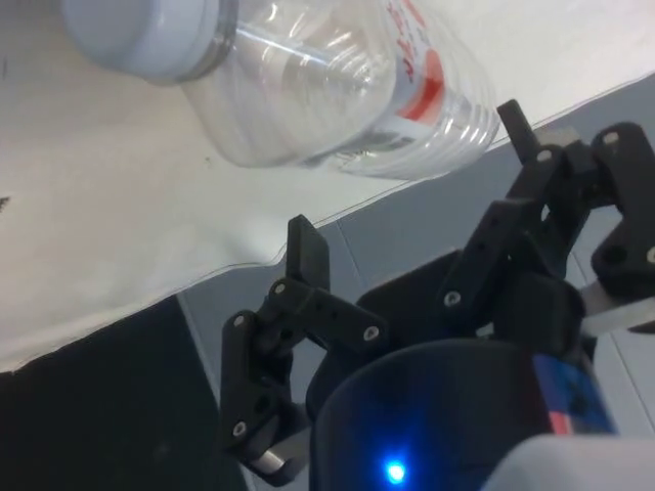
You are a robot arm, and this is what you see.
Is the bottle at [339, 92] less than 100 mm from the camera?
No

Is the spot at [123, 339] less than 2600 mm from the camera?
Yes

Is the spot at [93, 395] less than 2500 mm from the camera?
Yes

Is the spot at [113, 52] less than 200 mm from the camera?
Yes

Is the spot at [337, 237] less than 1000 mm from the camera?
No

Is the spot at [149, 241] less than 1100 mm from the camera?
Yes

